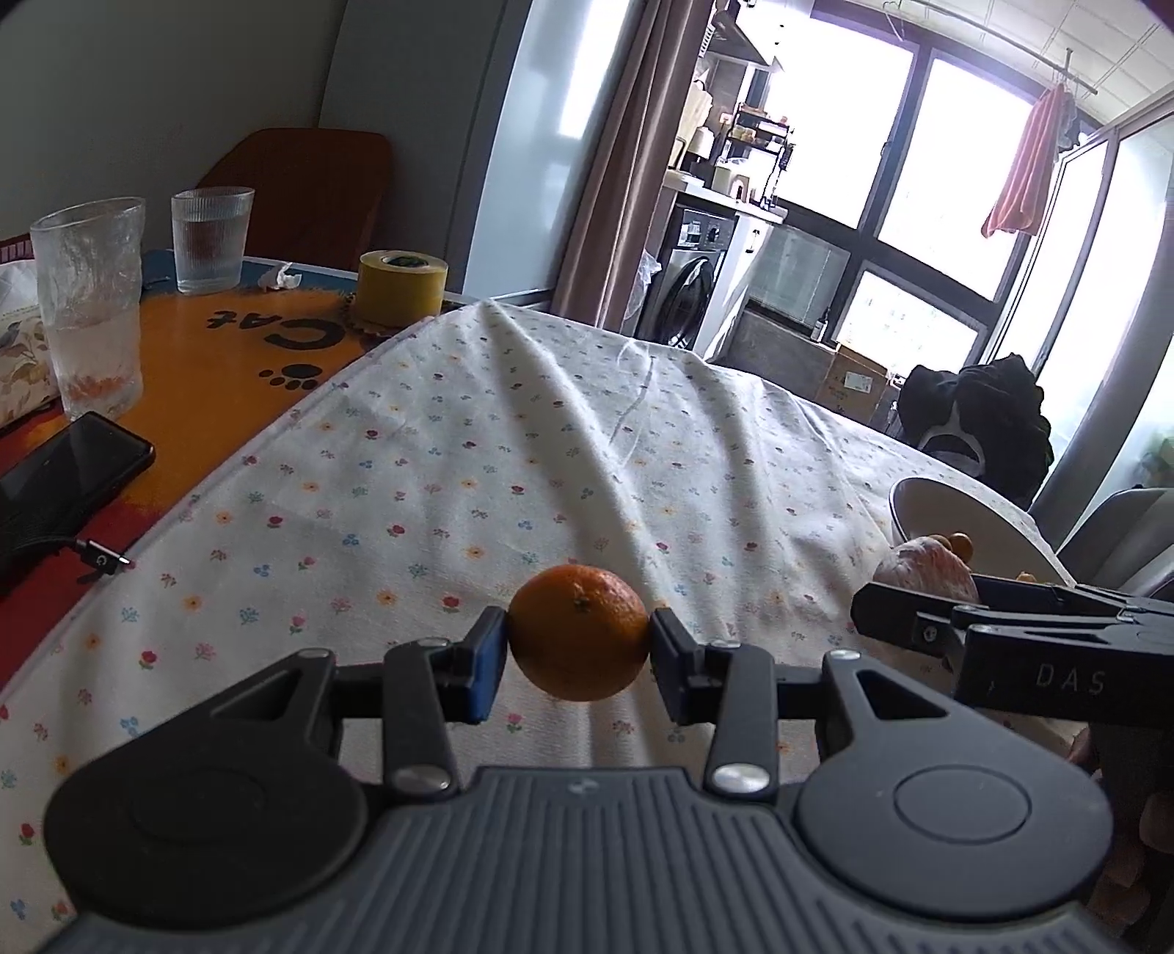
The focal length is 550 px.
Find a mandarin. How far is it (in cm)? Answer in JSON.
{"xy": [579, 630], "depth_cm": 13.4}
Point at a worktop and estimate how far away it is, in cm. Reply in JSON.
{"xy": [219, 352], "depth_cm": 32.9}
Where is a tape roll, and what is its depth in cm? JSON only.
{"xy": [402, 287], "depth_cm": 41.4}
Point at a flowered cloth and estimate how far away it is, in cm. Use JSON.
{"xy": [456, 456], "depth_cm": 29.4}
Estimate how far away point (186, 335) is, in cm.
33.8
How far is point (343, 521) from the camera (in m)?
0.228
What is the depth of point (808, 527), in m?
0.335
